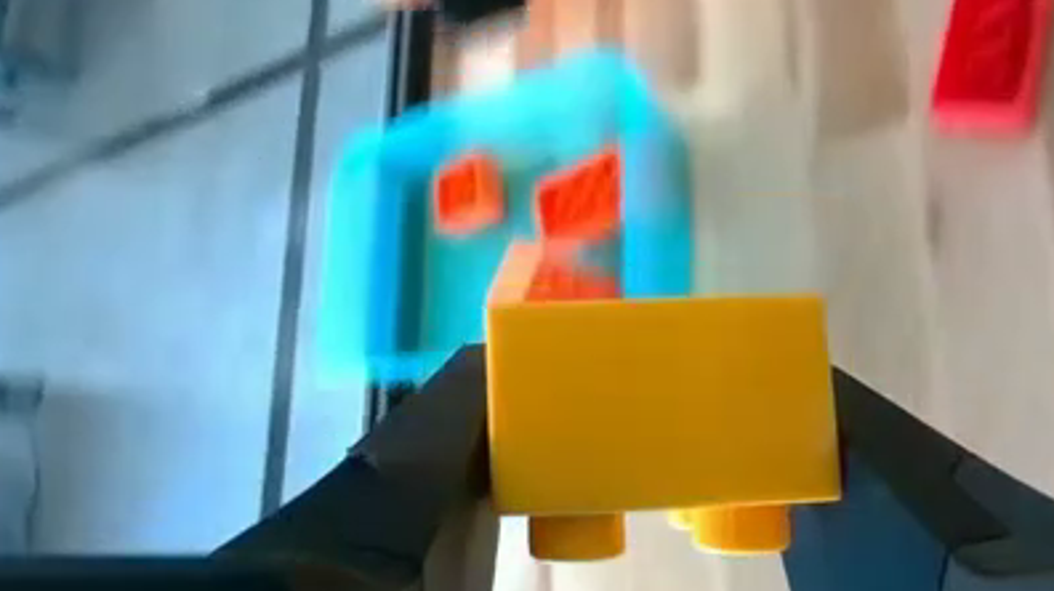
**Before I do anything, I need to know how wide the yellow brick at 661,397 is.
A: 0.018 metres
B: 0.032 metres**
A: 0.018 metres

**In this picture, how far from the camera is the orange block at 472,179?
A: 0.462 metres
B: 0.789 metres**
A: 0.462 metres

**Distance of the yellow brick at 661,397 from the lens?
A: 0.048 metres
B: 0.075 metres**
B: 0.075 metres

